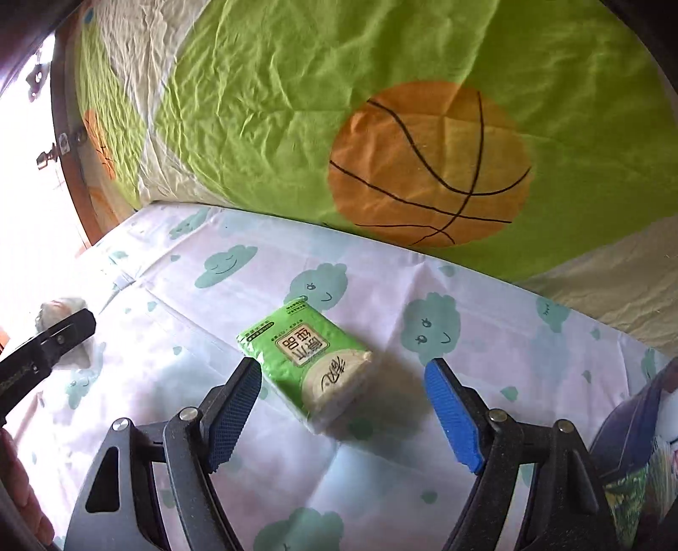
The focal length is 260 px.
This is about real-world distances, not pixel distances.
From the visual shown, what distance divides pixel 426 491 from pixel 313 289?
16.2 cm

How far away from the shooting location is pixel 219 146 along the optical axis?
0.202 m

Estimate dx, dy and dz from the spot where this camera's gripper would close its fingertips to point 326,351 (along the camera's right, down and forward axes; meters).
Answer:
(-0.009, -0.006, 0.002)

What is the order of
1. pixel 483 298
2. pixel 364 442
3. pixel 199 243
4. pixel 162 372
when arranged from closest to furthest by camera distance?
pixel 364 442
pixel 162 372
pixel 483 298
pixel 199 243

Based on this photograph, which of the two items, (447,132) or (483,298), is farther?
(483,298)

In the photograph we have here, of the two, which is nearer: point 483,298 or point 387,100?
point 387,100

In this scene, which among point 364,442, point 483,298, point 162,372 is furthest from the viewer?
point 483,298

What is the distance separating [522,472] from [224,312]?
232 mm

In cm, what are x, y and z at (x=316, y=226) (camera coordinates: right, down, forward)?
(-2.5, -6.4, 25.3)

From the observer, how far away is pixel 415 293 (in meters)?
0.199

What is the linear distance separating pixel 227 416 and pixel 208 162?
0.822ft

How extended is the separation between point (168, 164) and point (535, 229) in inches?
15.46

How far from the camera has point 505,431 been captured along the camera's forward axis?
0.061 m

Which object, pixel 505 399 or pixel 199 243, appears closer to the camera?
pixel 505 399

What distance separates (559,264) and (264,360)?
0.243 m

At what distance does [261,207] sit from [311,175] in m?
0.085

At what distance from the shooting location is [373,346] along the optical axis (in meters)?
0.166

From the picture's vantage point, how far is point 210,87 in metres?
0.154

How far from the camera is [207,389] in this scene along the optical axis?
0.138 metres

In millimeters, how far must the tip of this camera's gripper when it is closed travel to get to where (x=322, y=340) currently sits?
17

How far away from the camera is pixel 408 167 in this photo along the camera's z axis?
0.522 ft

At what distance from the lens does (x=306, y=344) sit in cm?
13.4

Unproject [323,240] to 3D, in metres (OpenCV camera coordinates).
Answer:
(-0.017, -0.048, 0.244)

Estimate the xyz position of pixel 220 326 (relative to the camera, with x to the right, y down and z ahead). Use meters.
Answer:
(-0.089, 0.025, 0.175)

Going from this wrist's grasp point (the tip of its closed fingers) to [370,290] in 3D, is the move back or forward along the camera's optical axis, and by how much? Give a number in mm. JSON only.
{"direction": "forward", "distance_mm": 73}

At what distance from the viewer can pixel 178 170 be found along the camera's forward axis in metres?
0.249

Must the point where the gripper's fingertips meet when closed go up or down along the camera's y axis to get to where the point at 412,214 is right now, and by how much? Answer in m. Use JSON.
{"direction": "up", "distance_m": 0.097}
